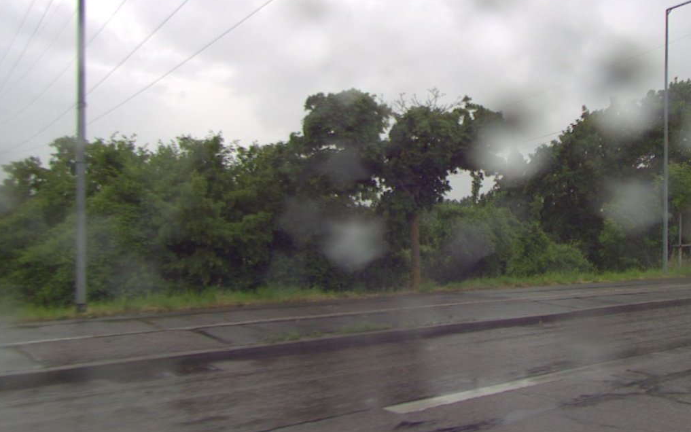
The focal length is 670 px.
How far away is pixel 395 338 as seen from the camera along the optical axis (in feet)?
31.5

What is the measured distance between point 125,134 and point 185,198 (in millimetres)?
5824

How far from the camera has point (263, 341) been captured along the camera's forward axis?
8671 mm

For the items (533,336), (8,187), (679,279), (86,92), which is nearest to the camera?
(533,336)

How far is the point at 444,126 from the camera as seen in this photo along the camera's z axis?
13594mm

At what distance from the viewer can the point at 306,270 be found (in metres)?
15.3

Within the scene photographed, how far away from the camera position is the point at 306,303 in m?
12.3

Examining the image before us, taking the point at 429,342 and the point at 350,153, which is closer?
the point at 429,342

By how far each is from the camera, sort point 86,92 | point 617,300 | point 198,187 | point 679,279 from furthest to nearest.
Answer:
point 679,279, point 198,187, point 617,300, point 86,92

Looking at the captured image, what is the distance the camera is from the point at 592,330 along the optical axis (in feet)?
33.7

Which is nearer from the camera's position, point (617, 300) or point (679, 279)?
point (617, 300)

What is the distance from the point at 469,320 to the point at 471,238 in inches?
388

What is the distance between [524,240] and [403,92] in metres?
11.2

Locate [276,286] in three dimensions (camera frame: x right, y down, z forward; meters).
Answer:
(-1.27, 1.25, 12.61)

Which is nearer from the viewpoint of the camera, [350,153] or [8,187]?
[350,153]

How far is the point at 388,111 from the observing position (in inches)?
554

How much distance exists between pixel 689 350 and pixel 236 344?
582 centimetres

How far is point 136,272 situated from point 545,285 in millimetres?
9504

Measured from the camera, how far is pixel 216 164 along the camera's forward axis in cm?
1515

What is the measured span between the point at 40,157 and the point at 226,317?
936 centimetres

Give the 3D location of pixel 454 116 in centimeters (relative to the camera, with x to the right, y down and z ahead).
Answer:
(229, -200, 1400)

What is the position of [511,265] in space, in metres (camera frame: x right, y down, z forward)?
(5.94, 1.69, 23.65)

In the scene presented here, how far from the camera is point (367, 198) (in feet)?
61.4
